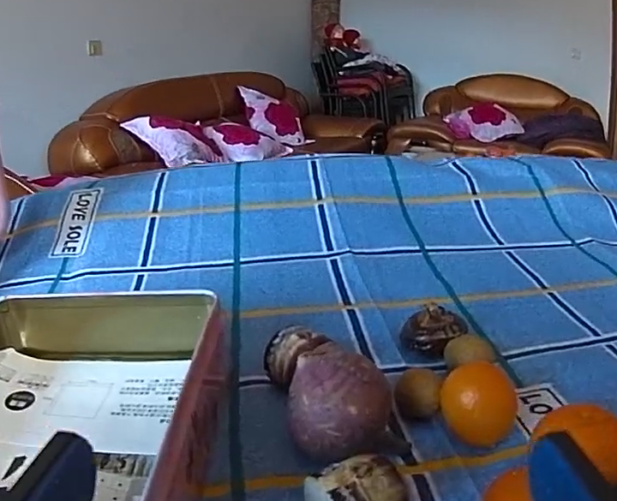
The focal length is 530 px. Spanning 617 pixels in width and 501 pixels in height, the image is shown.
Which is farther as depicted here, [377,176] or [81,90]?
[81,90]

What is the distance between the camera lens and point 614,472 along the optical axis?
0.166 m

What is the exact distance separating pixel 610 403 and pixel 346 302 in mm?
187

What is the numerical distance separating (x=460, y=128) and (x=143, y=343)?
133.98 inches

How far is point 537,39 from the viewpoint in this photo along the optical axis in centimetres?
371.1

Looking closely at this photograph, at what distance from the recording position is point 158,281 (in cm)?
39.8

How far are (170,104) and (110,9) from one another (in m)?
0.679

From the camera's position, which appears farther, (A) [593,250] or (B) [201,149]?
(B) [201,149]

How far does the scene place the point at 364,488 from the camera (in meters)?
0.167

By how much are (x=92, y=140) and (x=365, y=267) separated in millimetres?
2248

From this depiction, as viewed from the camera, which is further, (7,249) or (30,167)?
(30,167)

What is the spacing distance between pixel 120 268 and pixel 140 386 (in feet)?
0.540

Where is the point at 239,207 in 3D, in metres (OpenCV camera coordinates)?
(-0.063, -0.040, 0.478)

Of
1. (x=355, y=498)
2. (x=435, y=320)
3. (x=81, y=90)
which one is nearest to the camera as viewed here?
(x=355, y=498)

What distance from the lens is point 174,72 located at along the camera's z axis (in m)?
3.105

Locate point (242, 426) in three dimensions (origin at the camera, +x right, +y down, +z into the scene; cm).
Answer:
(-3.2, 8.5, 24.3)

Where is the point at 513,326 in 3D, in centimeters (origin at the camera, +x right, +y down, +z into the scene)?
(13.5, 4.9, 32.4)

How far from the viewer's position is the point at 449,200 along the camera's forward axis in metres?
0.494

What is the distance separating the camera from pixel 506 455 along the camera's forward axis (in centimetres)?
21.2

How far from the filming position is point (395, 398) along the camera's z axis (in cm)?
24.6

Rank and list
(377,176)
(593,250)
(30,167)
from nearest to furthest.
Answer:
(593,250) → (377,176) → (30,167)

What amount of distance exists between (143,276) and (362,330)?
0.607 feet

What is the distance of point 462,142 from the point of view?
3.227 metres
